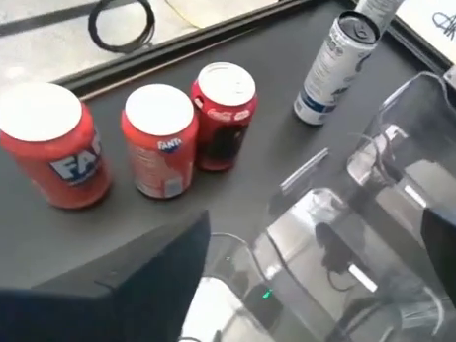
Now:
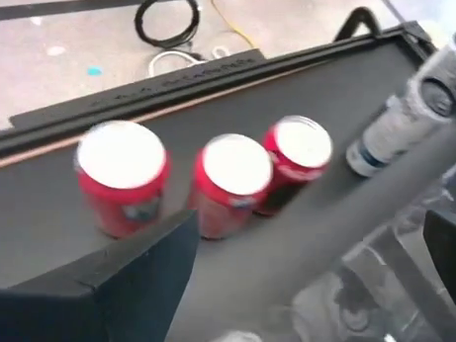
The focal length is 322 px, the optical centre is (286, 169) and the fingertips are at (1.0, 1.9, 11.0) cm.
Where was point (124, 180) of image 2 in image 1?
[43, 135]
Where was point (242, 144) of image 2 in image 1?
[162, 90]
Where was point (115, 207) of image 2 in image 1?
[44, 166]
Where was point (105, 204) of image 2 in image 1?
[34, 165]
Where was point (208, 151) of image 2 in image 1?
[128, 100]
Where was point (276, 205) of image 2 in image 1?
[222, 156]
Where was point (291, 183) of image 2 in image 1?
[223, 127]
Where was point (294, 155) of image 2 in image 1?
[217, 97]
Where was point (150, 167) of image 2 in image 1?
[69, 119]
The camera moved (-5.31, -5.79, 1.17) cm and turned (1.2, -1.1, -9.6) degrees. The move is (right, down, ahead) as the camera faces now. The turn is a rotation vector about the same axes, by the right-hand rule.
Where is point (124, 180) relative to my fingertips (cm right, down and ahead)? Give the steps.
Match in image 1: (43, 135)
Lens distortion: small
Corrected for the turn = (43, 135) rotated by (-1.2, 1.1, 9.6) degrees = (62, 103)
Parallax in y = 103 - 180 = -77 px
Pixels from centre = 103 - 169 = -66 px
Depth = (focal length * move down - pixels from centre * move ahead) / parallax = (322 * (-5.79) - (-66) * 1.17) / (-77) = (-1864.38 - (-77.22)) / (-77) = -1787.16 / (-77) = 23.2 cm
Right of the camera ~ -11.9 cm
Down from the camera ~ 0.8 cm
Offset = (right, down, depth) - fingertips = (-11.9, 0.8, 23.2) - (1.0, 1.9, 11.0) = (-12.9, -1.1, 12.2) cm
Between the fingers? no
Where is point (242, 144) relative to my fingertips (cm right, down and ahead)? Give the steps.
Match in image 1: (162, 90)
Lens distortion: small
Corrected for the turn = (162, 90) rotated by (-1.2, 1.1, 9.6) degrees = (184, 79)
Parallax in y = 79 - 144 = -65 px
Pixels from centre = 79 - 169 = -90 px
Depth = (focal length * move down - pixels from centre * move ahead) / parallax = (322 * (-5.79) - (-90) * 1.17) / (-65) = (-1864.38 - (-105.3)) / (-65) = -1759.08 / (-65) = 27.1 cm
Right of the camera = (x - centre x) * depth / focal length = (242 - 286) * 27.1 / 322 = -3.7 cm
Down from the camera = (y - centre y) * depth / focal length = (144 - 169) * 27.1 / 322 = -2.1 cm
Offset = (right, down, depth) - fingertips = (-3.7, -2.1, 27.1) - (1.0, 1.9, 11.0) = (-4.7, -4.0, 16.1) cm
Between the fingers? no
